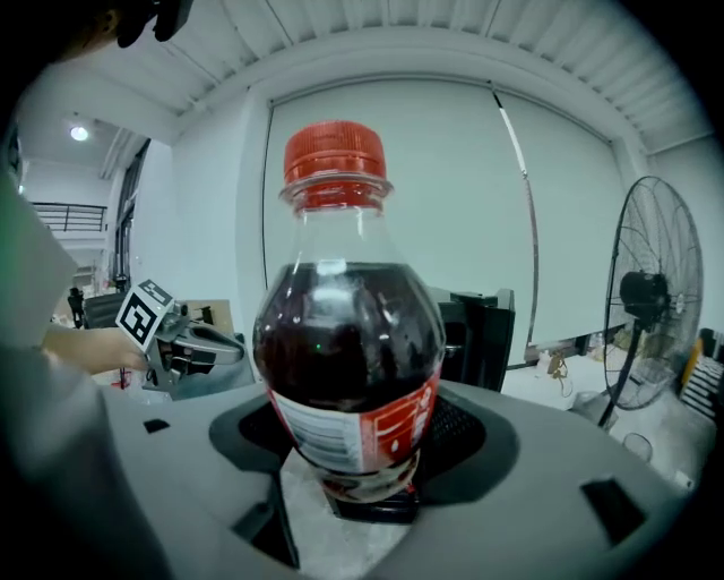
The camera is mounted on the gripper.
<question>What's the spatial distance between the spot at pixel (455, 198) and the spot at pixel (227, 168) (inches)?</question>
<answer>Roughly 52.4 in.</answer>
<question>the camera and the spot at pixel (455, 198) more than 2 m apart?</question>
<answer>No.</answer>
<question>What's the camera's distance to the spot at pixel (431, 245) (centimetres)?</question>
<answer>Roughly 85.0 cm.</answer>
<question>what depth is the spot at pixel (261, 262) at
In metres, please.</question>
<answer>Roughly 0.993 m.</answer>
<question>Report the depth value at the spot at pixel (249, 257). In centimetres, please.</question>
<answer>Roughly 89.2 cm.</answer>
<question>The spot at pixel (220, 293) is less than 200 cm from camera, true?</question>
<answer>Yes.</answer>
